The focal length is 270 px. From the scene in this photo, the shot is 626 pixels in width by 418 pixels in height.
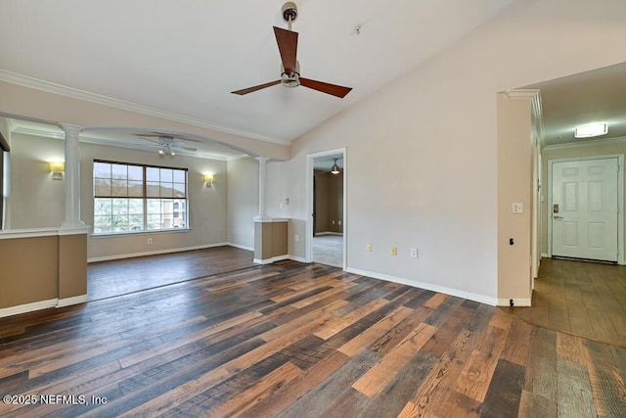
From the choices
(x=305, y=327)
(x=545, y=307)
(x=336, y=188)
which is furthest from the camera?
(x=336, y=188)

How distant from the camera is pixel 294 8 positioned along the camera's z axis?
253 cm

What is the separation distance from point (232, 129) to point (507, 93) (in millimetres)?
3941

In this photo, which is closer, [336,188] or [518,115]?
[518,115]

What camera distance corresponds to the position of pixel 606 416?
150 cm

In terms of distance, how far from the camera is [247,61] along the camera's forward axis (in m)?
3.09

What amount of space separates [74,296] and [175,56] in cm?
301

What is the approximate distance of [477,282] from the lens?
3.26 metres

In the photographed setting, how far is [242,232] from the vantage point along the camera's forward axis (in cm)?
716

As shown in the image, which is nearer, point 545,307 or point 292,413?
point 292,413

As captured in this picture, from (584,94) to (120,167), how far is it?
25.9 feet

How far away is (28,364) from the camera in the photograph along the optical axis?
76.7 inches

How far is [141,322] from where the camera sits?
2.64 meters

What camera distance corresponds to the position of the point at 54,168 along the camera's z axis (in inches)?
193

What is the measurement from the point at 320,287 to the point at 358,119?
8.97 ft

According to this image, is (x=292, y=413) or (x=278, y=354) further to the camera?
(x=278, y=354)

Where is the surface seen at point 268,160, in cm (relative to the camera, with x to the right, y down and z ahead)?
(-94, -103, 557)

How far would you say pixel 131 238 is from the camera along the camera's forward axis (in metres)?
5.81

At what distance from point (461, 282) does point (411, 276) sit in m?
0.65

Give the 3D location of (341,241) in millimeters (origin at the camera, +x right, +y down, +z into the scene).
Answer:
(922, 1031, 8469)

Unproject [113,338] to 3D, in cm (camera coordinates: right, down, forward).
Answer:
(-176, 114, 235)

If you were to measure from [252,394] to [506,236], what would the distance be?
3.14 m

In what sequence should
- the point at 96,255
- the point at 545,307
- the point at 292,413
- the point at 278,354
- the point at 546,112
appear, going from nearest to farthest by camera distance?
the point at 292,413 → the point at 278,354 → the point at 545,307 → the point at 546,112 → the point at 96,255
